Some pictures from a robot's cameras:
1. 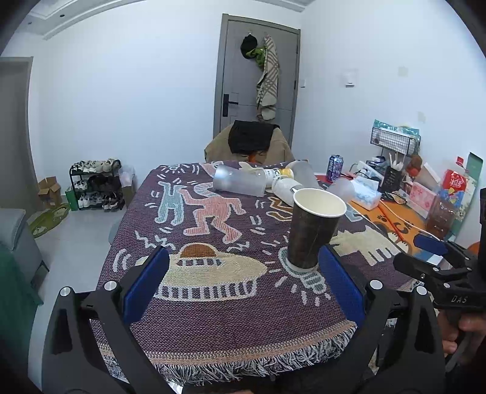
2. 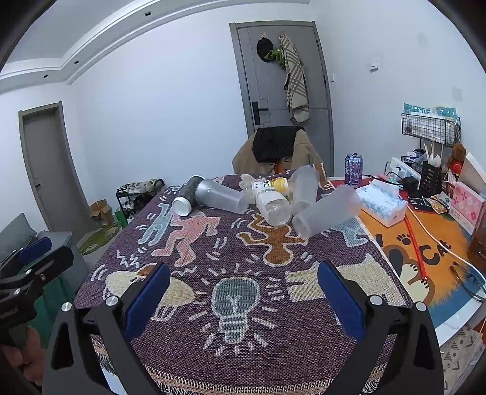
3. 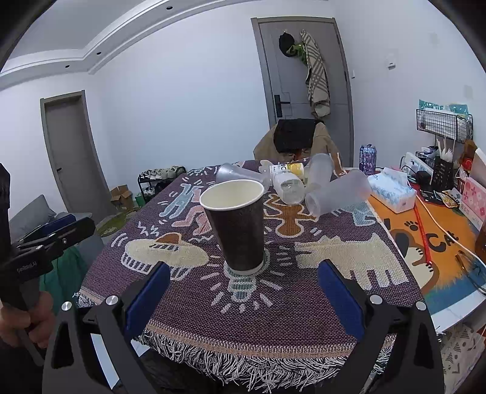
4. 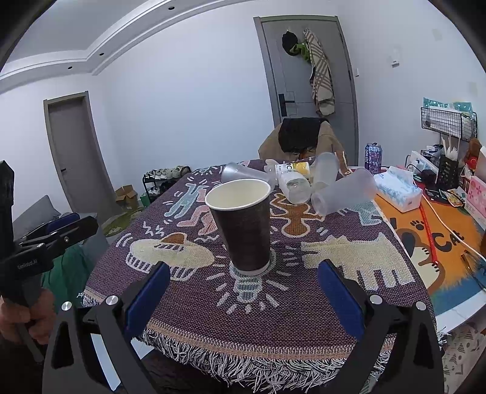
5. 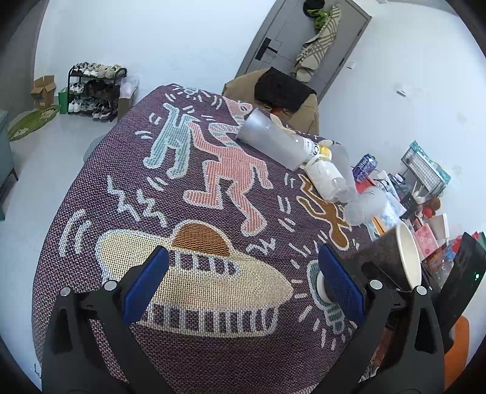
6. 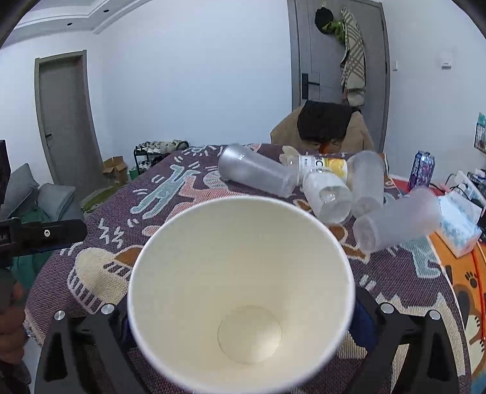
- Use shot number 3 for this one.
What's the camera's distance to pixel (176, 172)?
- The camera depth at pixel (176, 172) is 197.3 centimetres.
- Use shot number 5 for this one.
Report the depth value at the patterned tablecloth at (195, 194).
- From where the picture was taken, the patterned tablecloth at (195, 194) is about 25.7 centimetres away.
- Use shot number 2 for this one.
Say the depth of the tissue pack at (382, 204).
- The distance from the camera to the tissue pack at (382, 204) is 36.4 centimetres.
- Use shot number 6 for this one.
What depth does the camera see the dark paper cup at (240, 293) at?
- Along the camera's viewing axis, the dark paper cup at (240, 293) is 12.1 centimetres out.
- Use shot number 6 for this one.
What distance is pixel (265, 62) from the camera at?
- The range from the camera to pixel (265, 62) is 142.7 centimetres.
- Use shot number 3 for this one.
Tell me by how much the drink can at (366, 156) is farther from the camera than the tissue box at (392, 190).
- Relative to the camera, the drink can at (366, 156) is deeper than the tissue box at (392, 190) by 15.8 centimetres.
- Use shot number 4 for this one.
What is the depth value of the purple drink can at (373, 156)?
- The photo places the purple drink can at (373, 156) at a depth of 50.3 centimetres.
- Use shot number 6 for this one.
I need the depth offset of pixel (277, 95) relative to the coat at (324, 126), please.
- The depth of pixel (277, 95) exceeds that of the coat at (324, 126) by 66.5 centimetres.
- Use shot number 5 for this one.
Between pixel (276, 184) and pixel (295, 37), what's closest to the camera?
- Of pixel (276, 184) and pixel (295, 37), the lower depth value goes to pixel (276, 184).
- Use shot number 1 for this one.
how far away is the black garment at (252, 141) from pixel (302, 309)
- The actual distance between pixel (302, 309) and the black garment at (252, 141) is close to 108.3 centimetres.
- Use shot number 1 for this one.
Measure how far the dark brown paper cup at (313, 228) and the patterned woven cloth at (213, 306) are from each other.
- Straight-line distance, the dark brown paper cup at (313, 228) to the patterned woven cloth at (213, 306): 18.6 centimetres.
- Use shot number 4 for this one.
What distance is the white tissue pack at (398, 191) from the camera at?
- Measured from the camera, the white tissue pack at (398, 191) is 34.3 centimetres away.
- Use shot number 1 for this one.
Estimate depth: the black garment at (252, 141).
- The black garment at (252, 141) sits 118.5 centimetres from the camera.
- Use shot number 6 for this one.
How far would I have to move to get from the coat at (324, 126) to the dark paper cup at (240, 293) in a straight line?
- A straight line from the coat at (324, 126) to the dark paper cup at (240, 293) would be 97.6 centimetres long.
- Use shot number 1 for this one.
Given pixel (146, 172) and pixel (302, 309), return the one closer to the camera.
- Of pixel (146, 172) and pixel (302, 309), the lower depth value goes to pixel (302, 309).
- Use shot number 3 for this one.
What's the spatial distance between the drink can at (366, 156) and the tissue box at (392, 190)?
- The real-world distance between the drink can at (366, 156) and the tissue box at (392, 190) is approximately 21.1 centimetres.
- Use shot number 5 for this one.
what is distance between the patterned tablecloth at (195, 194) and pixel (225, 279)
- distance from the patterned tablecloth at (195, 194) to pixel (225, 279) is roughly 12.5 centimetres
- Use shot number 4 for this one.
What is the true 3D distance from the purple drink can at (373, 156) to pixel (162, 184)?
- The actual distance between the purple drink can at (373, 156) and pixel (162, 184) is close to 217.9 centimetres.
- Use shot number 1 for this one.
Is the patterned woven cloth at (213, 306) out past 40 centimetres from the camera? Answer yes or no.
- No.
